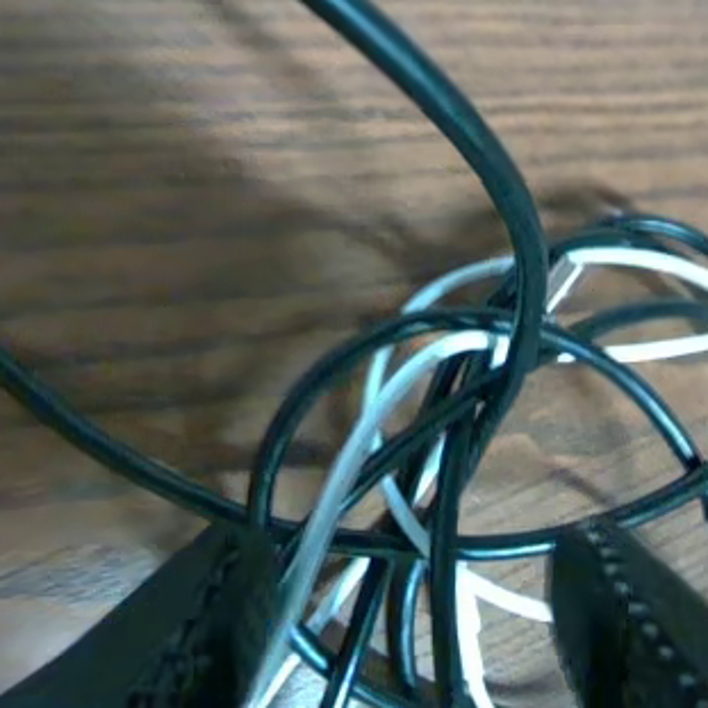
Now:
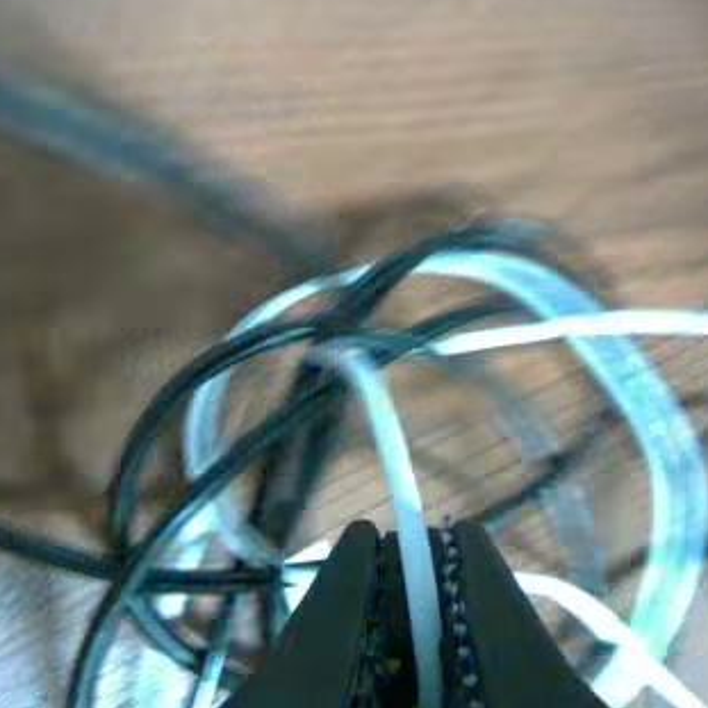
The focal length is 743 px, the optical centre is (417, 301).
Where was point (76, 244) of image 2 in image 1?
[284, 221]
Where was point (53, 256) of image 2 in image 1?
[263, 232]
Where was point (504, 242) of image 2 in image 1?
[696, 247]
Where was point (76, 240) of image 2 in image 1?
[284, 217]
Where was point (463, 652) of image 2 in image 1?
on the gripper
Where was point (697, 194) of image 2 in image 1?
out of view
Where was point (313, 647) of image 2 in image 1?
on the gripper
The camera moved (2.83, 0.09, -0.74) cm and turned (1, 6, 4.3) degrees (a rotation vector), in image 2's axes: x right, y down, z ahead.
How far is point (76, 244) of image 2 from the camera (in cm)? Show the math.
Match in image 1: (284, 221)
Lens distortion: small
With the camera's turn undone = (284, 221) rotated by (-1, -6, -4.3) degrees = (197, 246)
Disparity in x = 197 - 76 = 121 px
Pixels from centre = 197 - 417 = -220 px
Depth = (focal length * move right - pixels from centre * move ahead) / disparity = (743 * 2.83 - (-220) * (-0.74)) / 121 = (2102.69 - 162.8) / 121 = 1939.89 / 121 = 16.0 cm
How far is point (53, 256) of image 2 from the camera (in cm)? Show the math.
Match in image 1: (263, 232)
Lens distortion: small
With the camera's turn undone = (263, 232) rotated by (-1, -6, -4.3) degrees = (176, 258)
Disparity in x = 176 - 53 = 123 px
Pixels from centre = 176 - 417 = -241 px
Depth = (focal length * move right - pixels from centre * move ahead) / disparity = (743 * 2.83 - (-241) * (-0.74)) / 123 = (2102.69 - 178.34) / 123 = 1924.35 / 123 = 15.6 cm
